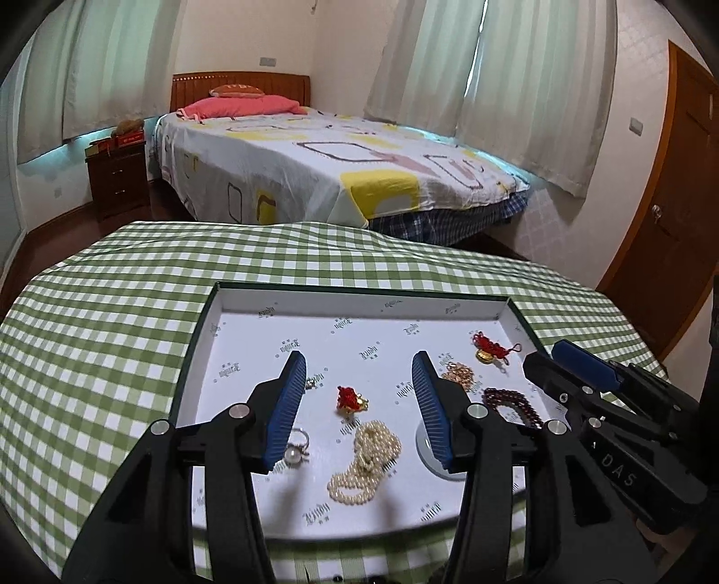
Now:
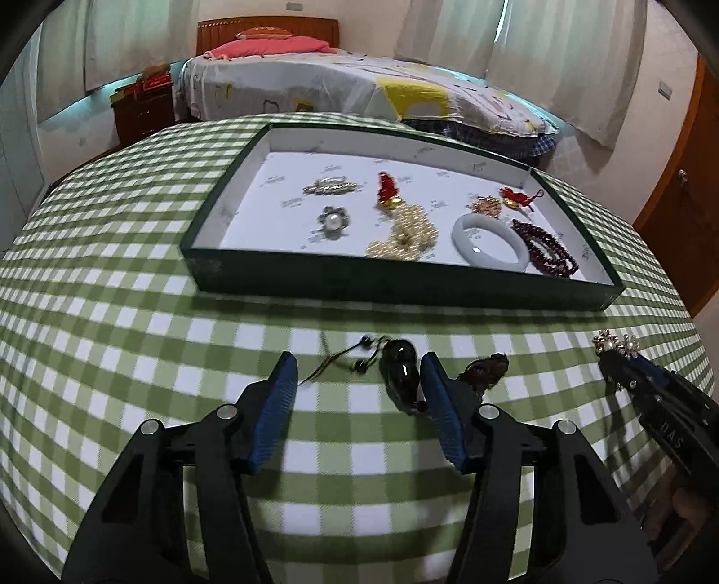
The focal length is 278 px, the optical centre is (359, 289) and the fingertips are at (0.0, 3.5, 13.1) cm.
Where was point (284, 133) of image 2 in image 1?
[234, 293]
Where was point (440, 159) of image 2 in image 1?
[409, 309]
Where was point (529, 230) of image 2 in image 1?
[502, 397]
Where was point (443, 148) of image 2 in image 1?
[412, 299]
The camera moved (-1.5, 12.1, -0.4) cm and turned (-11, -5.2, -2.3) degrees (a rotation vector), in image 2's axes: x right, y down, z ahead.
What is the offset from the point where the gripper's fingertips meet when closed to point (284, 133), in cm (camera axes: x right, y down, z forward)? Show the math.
Same point in image 1: (234, 293)
Lens distortion: too large to triangulate
Estimated depth: about 25.8 cm
Right of the camera: about -8.2 cm
Down from the camera: about -17.0 cm
From the fingertips = (right, down, depth) - fingertips = (-8.2, -17.0, 25.8) - (0.0, 3.5, 13.1) = (-8.2, -20.5, 12.7) cm
Would the fingertips close on that exact spot? no
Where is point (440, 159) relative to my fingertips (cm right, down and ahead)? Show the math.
Same point in image 1: (409, 309)
Lens distortion: too large to triangulate
Estimated depth: about 28.8 cm
Right of the camera: about 9.4 cm
Down from the camera: about -15.2 cm
From the fingertips = (right, down, depth) - fingertips = (9.4, -15.2, 28.8) - (0.0, 3.5, 13.1) = (9.4, -18.7, 15.7) cm
Would the fingertips close on that exact spot? no
